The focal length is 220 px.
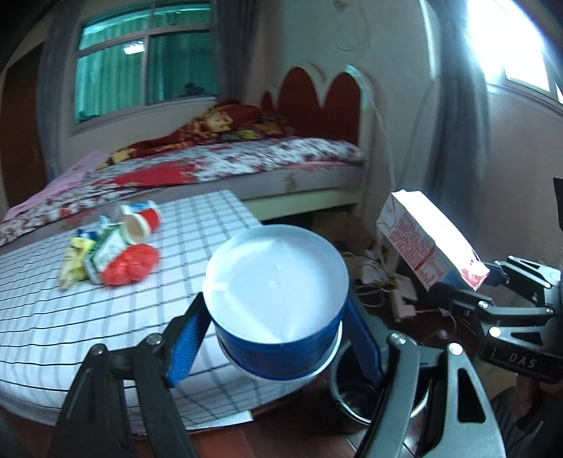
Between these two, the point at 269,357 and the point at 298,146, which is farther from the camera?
the point at 298,146

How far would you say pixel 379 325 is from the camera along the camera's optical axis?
0.261 feet

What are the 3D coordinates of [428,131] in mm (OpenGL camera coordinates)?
(621, 436, -622)

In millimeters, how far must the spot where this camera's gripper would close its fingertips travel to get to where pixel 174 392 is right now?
178

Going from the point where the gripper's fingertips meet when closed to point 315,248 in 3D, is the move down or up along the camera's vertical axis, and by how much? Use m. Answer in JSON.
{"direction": "up", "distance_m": 0.030}

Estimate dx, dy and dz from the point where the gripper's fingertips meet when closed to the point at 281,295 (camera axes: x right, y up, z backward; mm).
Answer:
(3, 10, 36)

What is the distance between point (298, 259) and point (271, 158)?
0.734m

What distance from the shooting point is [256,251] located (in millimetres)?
112

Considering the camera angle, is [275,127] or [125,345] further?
[275,127]

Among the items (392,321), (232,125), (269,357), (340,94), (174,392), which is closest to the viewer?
(269,357)

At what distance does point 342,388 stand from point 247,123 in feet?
5.091

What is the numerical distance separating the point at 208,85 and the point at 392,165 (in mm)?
2011

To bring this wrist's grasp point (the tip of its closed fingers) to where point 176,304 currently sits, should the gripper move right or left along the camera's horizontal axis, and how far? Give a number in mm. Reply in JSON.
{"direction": "left", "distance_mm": 131}

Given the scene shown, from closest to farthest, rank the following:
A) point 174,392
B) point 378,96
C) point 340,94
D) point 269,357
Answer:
point 269,357 < point 174,392 < point 378,96 < point 340,94

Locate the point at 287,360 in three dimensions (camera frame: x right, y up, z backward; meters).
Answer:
(0.006, -0.053, -0.085)

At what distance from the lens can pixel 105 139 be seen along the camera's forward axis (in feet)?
4.565

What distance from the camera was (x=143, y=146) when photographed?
1279 millimetres

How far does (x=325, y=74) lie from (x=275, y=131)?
553 millimetres

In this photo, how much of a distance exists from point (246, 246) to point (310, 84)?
1.460m

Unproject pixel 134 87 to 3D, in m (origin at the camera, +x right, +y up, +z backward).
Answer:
(-1.349, 1.471, -1.348)

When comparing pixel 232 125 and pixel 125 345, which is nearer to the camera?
pixel 125 345

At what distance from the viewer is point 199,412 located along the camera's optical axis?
242mm

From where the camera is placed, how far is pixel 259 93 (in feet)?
5.991

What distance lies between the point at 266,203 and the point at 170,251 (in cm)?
51.8

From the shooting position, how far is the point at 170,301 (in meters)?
0.260

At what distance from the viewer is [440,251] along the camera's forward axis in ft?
0.402

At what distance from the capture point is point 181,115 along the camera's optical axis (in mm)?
1661
